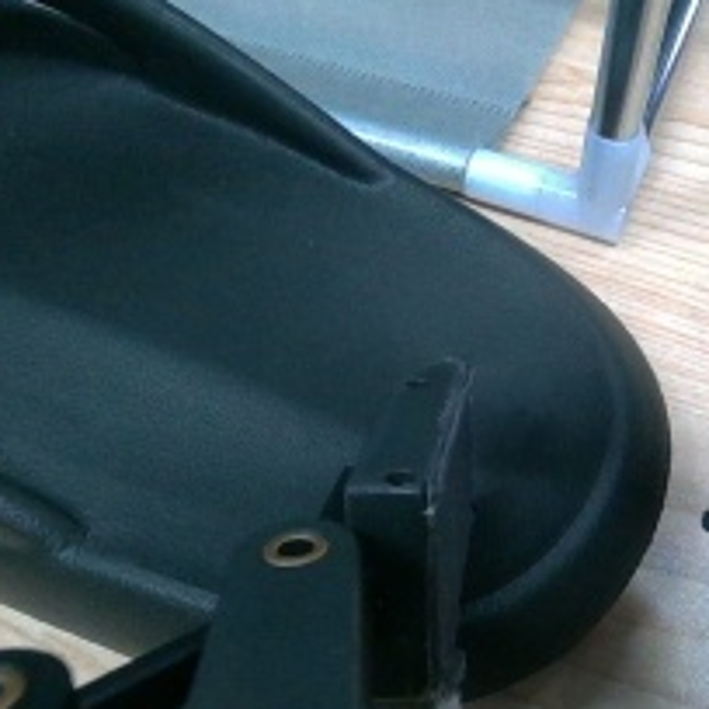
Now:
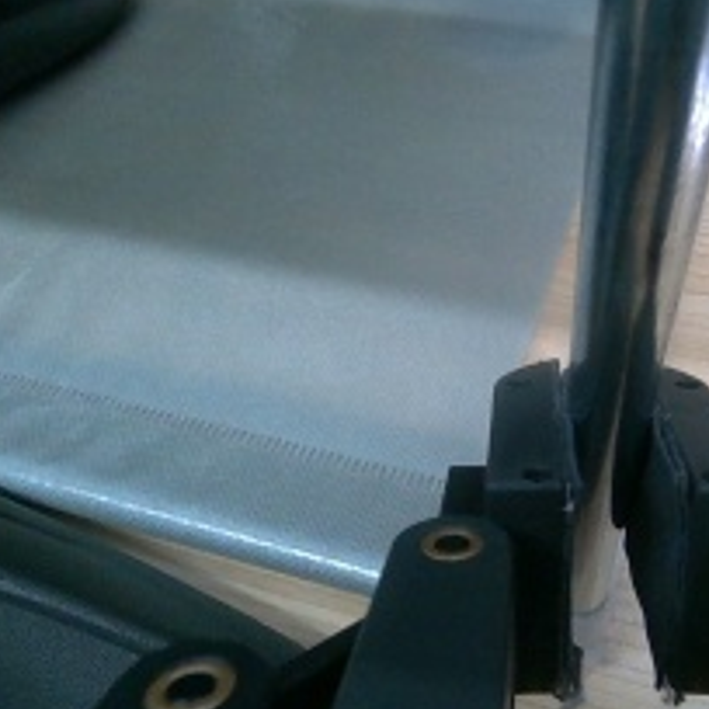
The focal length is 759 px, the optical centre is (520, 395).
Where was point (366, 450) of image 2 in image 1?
[417, 77]
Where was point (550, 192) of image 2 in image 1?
out of view
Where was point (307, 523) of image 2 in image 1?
[363, 115]
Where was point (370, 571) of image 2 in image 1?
[421, 147]
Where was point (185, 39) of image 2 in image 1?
out of view
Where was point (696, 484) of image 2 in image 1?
on the gripper
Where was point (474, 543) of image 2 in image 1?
on the gripper
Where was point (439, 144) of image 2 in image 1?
out of view
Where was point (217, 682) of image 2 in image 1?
on the gripper
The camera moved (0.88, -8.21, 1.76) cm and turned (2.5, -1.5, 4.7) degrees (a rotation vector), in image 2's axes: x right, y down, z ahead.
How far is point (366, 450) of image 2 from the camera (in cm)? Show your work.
Same point in image 1: (417, 77)
Lens distortion: small
Without the rotation = (417, 77) rotated by (-2.5, 1.5, -4.7) degrees = (415, 125)
Parallax in y = 125 - 450 = -325 px
Pixels from centre = 125 - 395 = -270 px
Depth = (focal length · move down - pixels from centre · move ahead) / parallax = (759 · (-8.21) - (-270) · 1.76) / (-325) = (-6231.39 - (-475.2)) / (-325) = -5756.19 / (-325) = 17.7 cm
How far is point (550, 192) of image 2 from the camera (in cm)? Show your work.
Same point in image 1: out of view, so can't triangulate
Depth by eye ≈ 22.6 cm
